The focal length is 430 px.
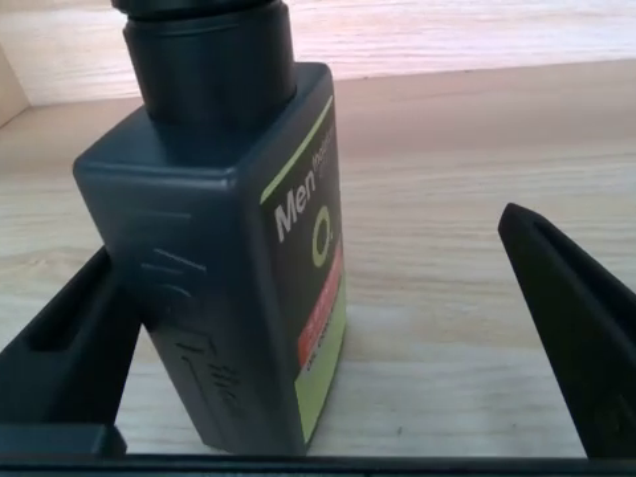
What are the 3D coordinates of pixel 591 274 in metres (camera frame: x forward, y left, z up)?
(0.093, -0.058, -0.008)

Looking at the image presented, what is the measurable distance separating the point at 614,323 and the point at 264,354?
6.9 cm

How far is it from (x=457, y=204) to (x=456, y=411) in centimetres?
11.9

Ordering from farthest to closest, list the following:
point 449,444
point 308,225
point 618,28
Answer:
point 618,28 > point 449,444 > point 308,225

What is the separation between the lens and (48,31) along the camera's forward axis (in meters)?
0.365

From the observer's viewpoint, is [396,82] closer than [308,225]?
No

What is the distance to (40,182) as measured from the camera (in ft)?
0.960

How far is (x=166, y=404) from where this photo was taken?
159 mm

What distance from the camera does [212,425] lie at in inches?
4.81

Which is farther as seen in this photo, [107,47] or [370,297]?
[107,47]

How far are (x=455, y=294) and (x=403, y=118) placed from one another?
0.170m

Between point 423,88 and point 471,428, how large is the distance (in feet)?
0.924

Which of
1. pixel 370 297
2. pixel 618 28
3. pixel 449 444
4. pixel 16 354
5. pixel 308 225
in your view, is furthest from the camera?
pixel 618 28

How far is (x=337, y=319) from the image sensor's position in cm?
14.2

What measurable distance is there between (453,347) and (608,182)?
0.150m

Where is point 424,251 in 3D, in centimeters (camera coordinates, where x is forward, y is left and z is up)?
(21.0, -5.1, -0.7)

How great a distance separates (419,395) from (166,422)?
0.091 meters

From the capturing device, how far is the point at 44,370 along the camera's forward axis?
7.1cm

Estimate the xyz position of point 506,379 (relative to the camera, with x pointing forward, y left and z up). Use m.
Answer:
(0.157, -0.068, -0.051)

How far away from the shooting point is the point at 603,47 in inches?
14.28

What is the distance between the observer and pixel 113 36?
14.37 inches

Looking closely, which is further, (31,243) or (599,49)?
(599,49)

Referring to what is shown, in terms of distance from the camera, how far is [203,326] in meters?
0.094
